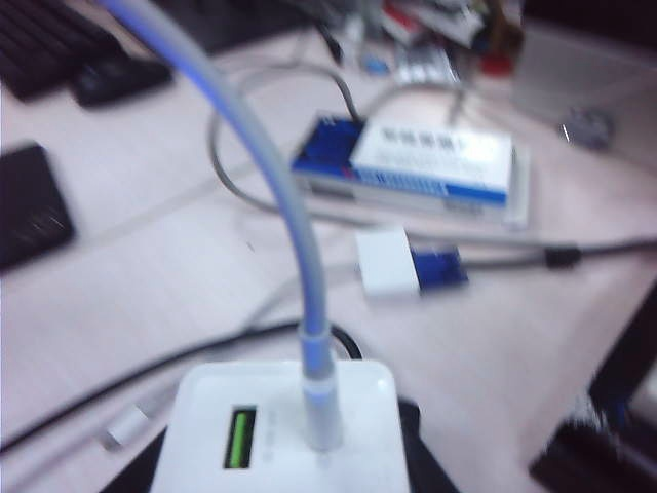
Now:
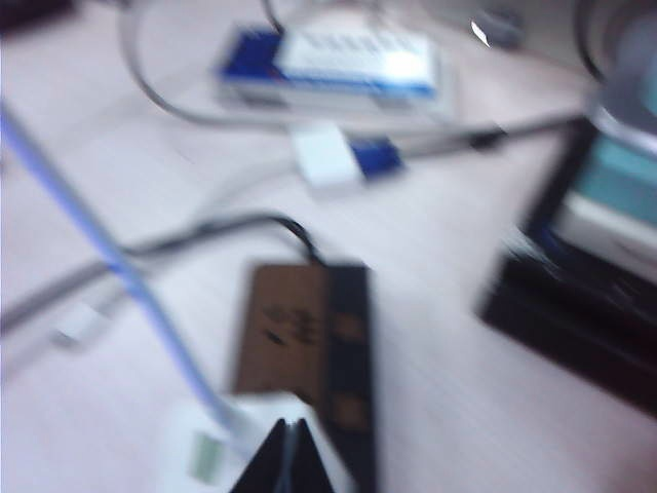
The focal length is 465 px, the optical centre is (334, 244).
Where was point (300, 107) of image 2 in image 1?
[368, 202]
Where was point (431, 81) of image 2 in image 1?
[506, 188]
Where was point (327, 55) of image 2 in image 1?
[400, 150]
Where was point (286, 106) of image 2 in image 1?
[355, 200]
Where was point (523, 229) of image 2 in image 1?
[589, 394]
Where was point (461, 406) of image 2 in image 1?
out of view
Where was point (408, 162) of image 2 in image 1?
[472, 275]
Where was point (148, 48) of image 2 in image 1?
[232, 126]
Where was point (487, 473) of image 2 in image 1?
out of view
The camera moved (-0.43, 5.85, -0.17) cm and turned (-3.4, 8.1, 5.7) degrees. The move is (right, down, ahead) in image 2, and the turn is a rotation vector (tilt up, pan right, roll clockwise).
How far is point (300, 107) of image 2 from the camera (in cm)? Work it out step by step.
Match in image 1: (368, 202)
Lens distortion: small
Without the rotation = (368, 202) rotated by (3.4, -8.1, -5.7) degrees = (296, 174)
Disparity in y = 174 - 107 = 67 px
Pixels from centre = 174 - 244 = -70 px
Depth = (focal length * move down - pixels from centre * move ahead) / disparity = (465 * 5.85 - (-70) * (-0.17)) / 67 = (2720.25 - 11.9) / 67 = 2708.35 / 67 = 40.4 cm
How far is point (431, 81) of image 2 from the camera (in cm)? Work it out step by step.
Match in image 1: (506, 188)
Lens distortion: small
Without the rotation = (506, 188) rotated by (3.4, -8.1, -5.7) degrees = (428, 149)
Disparity in y = 149 - 81 = 68 px
Pixels from centre = 149 - 244 = -95 px
Depth = (focal length * move down - pixels from centre * move ahead) / disparity = (465 * 5.85 - (-95) * (-0.17)) / 68 = (2720.25 - 16.15) / 68 = 2704.1 / 68 = 39.8 cm
